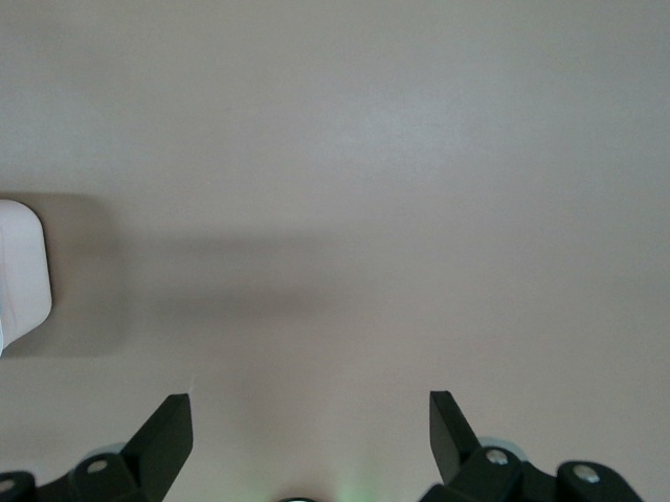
For my depth test, please say which of the spot at pixel (x=131, y=16) and the spot at pixel (x=108, y=335) is the farther object. Answer in a sentence. Answer: Of the pair the spot at pixel (x=131, y=16) and the spot at pixel (x=108, y=335), the one farther out is the spot at pixel (x=108, y=335).
Give the depth of the spot at pixel (x=304, y=417) relative to the camera. Answer in a sentence. Answer: As far as I can tell, the spot at pixel (x=304, y=417) is 66 cm from the camera.
distance camera the spot at pixel (x=426, y=90)
Answer in a sentence. Answer: Relative to the camera, the spot at pixel (x=426, y=90) sits at a depth of 56 cm.
